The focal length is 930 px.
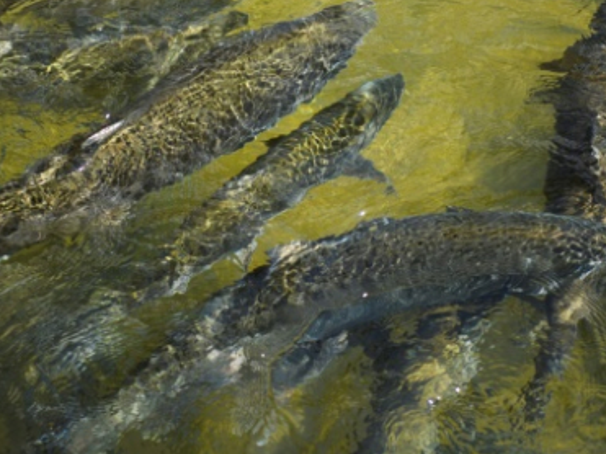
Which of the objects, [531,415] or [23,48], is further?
[23,48]

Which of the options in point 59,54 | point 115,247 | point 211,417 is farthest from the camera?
point 59,54

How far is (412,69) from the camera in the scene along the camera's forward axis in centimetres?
661

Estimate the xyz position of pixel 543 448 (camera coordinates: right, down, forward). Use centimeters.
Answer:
(112, 103, 430)

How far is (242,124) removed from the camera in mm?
5963

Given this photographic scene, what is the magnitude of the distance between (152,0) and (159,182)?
2218 millimetres

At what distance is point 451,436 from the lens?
430 cm

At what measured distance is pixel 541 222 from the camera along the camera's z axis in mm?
4821

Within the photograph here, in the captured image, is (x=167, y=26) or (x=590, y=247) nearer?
(x=590, y=247)

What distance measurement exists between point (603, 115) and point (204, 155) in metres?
2.56

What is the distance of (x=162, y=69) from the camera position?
21.6 ft

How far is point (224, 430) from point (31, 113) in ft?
9.46

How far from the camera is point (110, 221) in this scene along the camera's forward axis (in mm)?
5344

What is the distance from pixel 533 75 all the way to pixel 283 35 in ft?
5.81

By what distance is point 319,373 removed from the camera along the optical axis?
4.56 m

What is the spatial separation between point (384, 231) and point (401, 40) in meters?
2.51

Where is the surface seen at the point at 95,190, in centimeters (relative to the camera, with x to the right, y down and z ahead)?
(-119, -21, 536)

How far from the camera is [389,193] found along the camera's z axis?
5.71 m

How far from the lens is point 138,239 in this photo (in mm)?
5305

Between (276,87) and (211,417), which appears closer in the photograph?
(211,417)

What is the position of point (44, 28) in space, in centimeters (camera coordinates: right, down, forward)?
(-190, -146, 692)

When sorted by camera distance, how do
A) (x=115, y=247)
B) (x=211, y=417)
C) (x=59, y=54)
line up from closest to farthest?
(x=211, y=417) < (x=115, y=247) < (x=59, y=54)

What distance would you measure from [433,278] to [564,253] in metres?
0.72
